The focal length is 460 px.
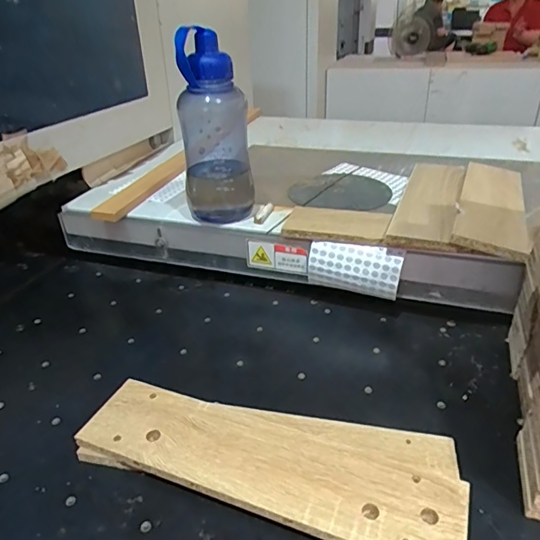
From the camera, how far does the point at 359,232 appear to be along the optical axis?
659 mm

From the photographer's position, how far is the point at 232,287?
2.535 feet

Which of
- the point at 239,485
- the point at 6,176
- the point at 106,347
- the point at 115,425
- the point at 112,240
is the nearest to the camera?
the point at 239,485

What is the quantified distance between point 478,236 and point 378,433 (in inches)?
10.72

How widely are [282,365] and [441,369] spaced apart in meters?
0.201

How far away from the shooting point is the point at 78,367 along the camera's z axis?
0.622 m

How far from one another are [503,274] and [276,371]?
1.076 ft

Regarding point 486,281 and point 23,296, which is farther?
point 23,296

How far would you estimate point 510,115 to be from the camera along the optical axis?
2152 mm

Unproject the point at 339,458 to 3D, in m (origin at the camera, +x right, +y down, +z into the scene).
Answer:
(0.067, 0.182, 0.445)

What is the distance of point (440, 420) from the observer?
51.8 centimetres

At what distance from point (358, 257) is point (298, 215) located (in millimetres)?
129

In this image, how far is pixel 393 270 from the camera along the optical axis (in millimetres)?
631

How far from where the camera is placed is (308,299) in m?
0.733

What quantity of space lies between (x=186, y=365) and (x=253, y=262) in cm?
20.1

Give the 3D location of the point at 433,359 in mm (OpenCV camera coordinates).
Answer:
(210, 115, 594)

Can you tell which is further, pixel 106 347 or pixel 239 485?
pixel 106 347

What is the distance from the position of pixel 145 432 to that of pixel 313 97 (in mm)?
2331

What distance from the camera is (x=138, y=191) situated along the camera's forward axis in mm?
891

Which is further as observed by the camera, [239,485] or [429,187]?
[429,187]

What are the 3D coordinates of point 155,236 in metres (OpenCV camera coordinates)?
(-0.193, -0.057, 0.782)

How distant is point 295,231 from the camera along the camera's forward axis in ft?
2.217

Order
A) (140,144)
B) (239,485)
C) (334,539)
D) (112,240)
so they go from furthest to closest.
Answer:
(140,144)
(112,240)
(239,485)
(334,539)
